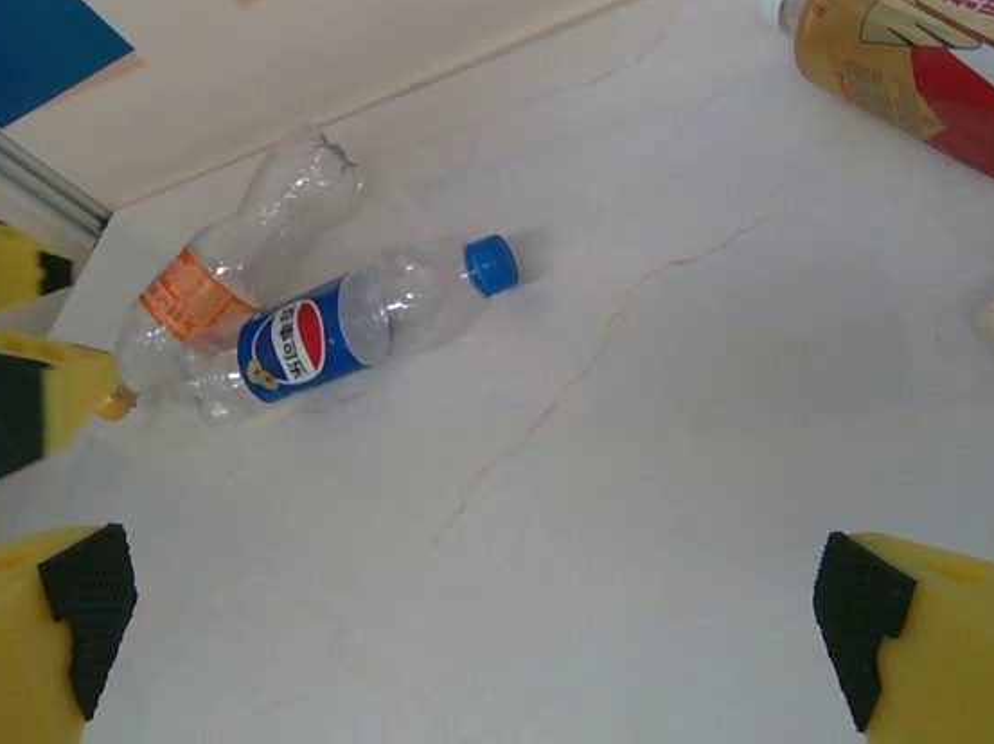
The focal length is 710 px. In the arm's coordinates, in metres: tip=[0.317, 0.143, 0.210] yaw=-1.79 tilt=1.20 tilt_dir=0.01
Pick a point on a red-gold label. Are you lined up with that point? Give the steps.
Red-gold label: pixel (935, 44)
Spot straight below the gripper: below the image
Offset right in the image ≈ 0.124 m
Offset up in the image ≈ 0.215 m
Image right, in the arm's axes = (cos(yaw), sin(yaw)) = (cos(-1.79), sin(-1.79)) = (-0.217, -0.976)
Image up, in the arm's axes = (-sin(yaw), cos(yaw)) = (0.976, -0.217)
Move = offset right * image right + offset up * image up = 0.124 * (-0.217, -0.976) + 0.215 * (0.976, -0.217) = (0.183, -0.168) m
Target = tip + move = (0.317, 0.143) + (0.183, -0.168) = (0.500, -0.025) m
Length of the move = sqrt(0.183^2 + (-0.168)^2) = 0.248 m
Lined up (within 0.02 m)? 0.248 >= 0.02, so no
